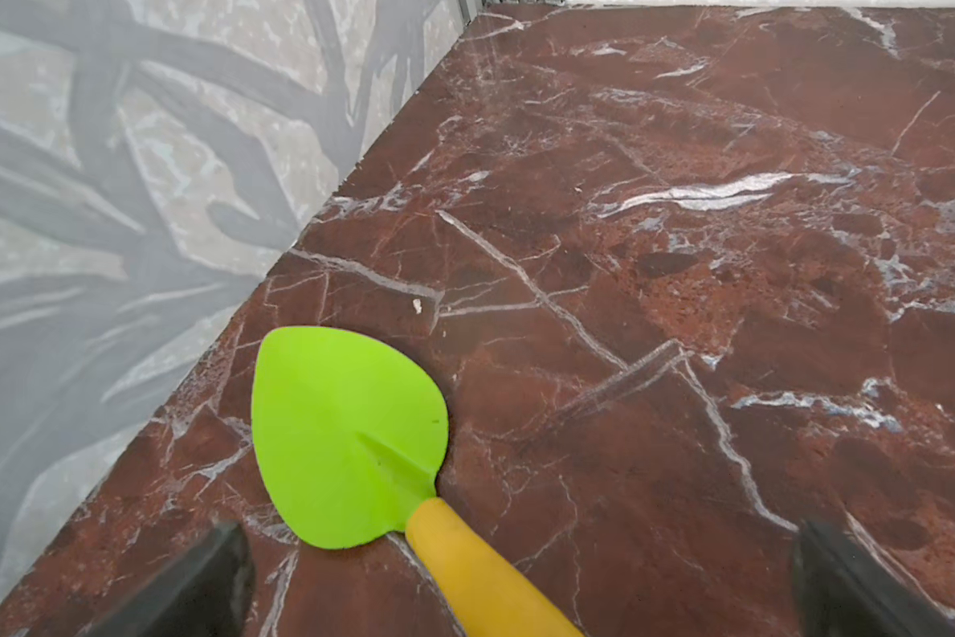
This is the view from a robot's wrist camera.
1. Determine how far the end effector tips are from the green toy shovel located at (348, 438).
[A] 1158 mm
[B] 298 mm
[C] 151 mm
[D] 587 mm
[C] 151 mm
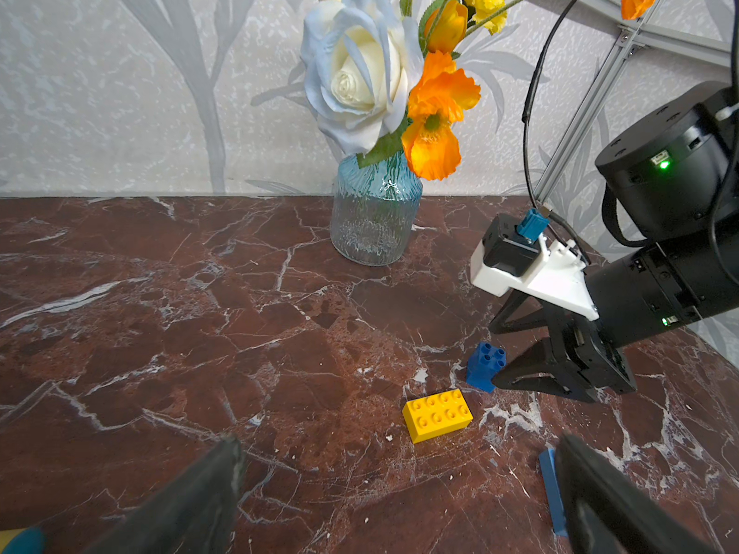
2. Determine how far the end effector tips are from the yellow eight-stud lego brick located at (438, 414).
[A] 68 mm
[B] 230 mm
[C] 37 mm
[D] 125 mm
[B] 230 mm
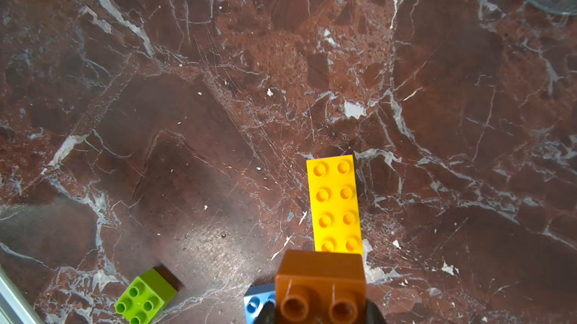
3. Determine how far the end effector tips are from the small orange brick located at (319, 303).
11 mm
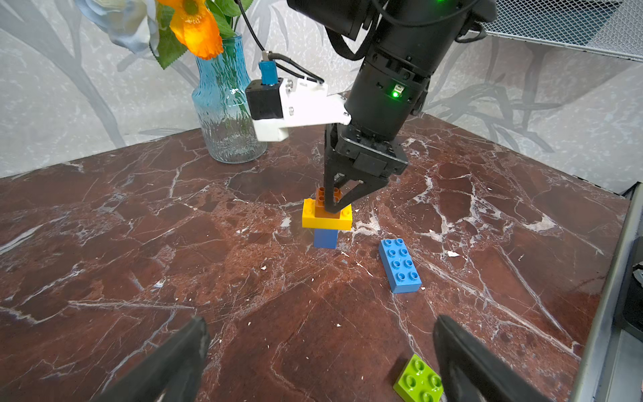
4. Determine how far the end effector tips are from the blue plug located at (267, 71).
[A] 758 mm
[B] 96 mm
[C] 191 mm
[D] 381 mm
[C] 191 mm
